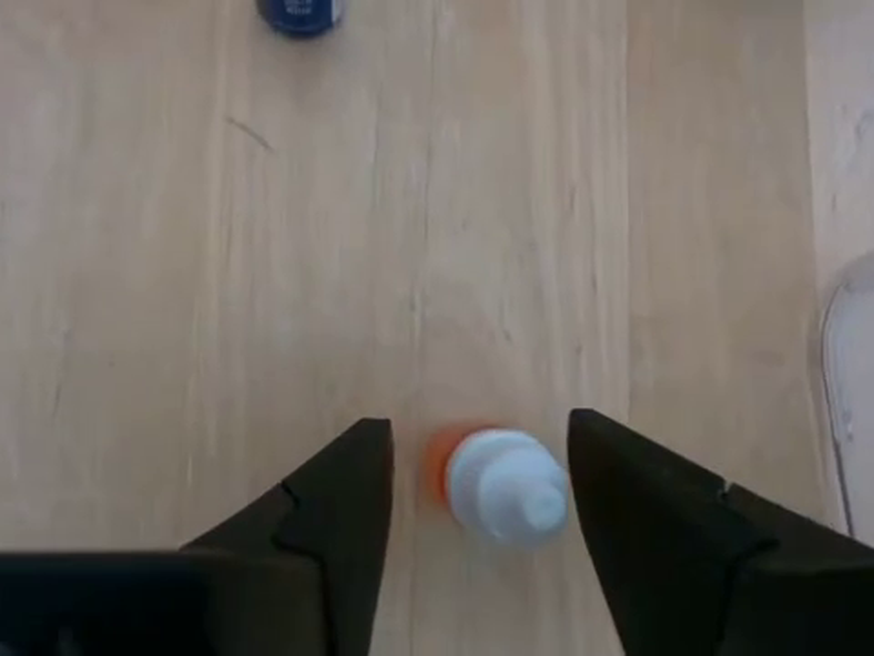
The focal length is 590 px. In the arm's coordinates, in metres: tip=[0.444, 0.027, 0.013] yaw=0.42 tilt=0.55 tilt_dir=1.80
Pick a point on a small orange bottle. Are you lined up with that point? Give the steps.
Small orange bottle: at (490, 481)
Where the gripper would land: (482, 430)
Error right in the picture ≈ -0.004 m
Error up in the picture ≈ -0.008 m
Picture right, in the arm's axes = (cos(yaw), sin(yaw)) = (cos(0.42), sin(0.42)) = (0.913, 0.408)
Picture up, in the arm's axes = (-sin(yaw), cos(yaw)) = (-0.408, 0.913)
Move = error right * picture right + error up * picture up = -0.004 * (0.913, 0.408) + (-0.008) * (-0.408, 0.913) = (0.000, -0.009) m
Goal = tip + move = (0.444, 0.027) + (0.000, -0.009) = (0.444, 0.018) m
Distance to move = sqrt(0.000^2 + (-0.009)^2) = 0.009 m
Lined up (within 0.02 m)? 0.009 < 0.02, so yes
